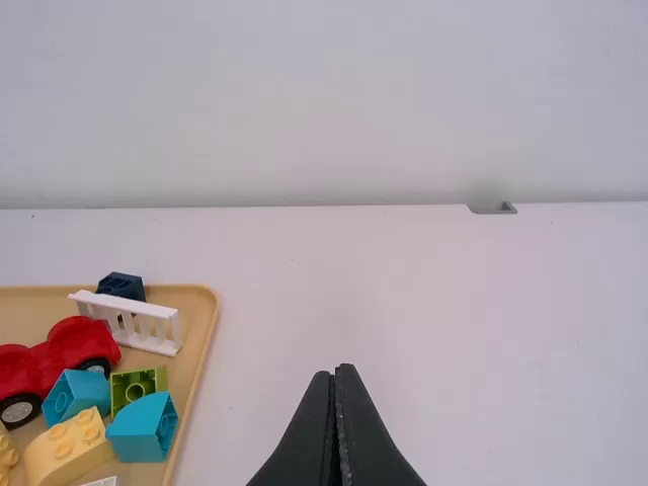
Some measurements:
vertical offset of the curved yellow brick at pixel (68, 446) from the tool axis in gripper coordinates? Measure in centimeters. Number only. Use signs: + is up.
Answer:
-15.0
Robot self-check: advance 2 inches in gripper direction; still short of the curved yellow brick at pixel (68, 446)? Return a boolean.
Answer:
True
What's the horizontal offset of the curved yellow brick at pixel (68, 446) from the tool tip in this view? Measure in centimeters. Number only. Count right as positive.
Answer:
-16.8
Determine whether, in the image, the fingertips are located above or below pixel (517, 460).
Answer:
Above
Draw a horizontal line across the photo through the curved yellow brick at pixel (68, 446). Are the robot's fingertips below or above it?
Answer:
Above
